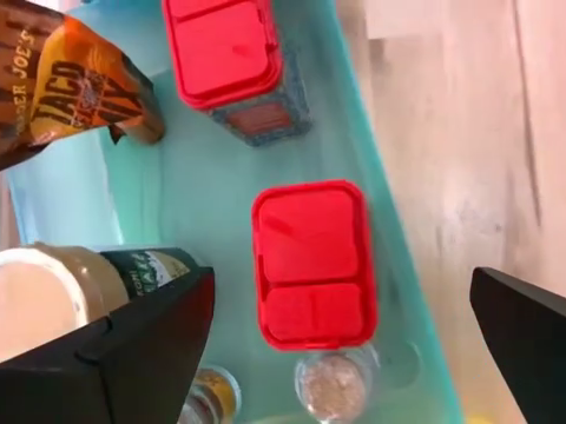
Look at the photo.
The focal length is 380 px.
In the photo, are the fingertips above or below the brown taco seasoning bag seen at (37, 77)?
Below
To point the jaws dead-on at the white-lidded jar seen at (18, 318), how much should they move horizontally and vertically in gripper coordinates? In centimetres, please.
11.4 cm left / 2.5 cm down
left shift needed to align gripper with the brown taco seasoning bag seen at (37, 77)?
Yes
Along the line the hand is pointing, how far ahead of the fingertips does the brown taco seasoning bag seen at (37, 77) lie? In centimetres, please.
About 10.8 cm
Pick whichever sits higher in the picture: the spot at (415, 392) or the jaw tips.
The jaw tips
